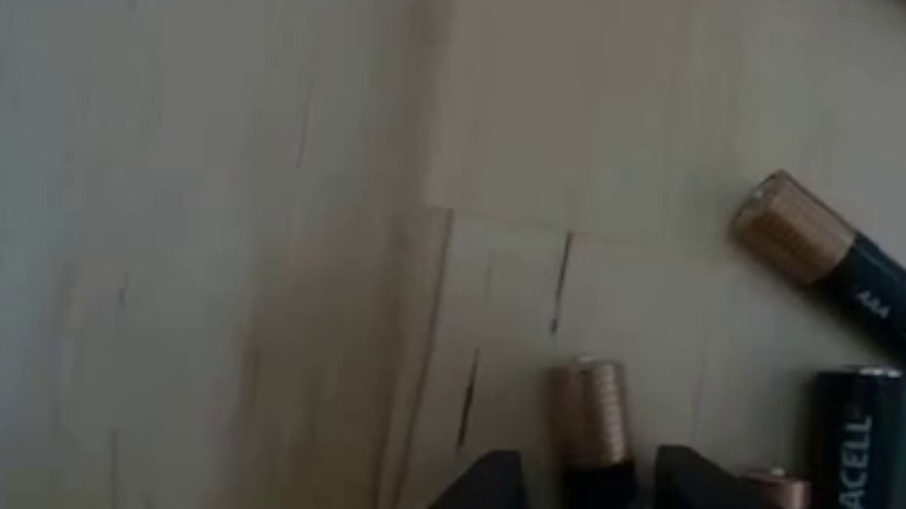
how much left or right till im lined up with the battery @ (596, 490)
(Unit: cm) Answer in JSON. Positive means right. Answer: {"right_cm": 0.4}
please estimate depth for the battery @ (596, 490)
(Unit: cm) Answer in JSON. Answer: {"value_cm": 10.5}
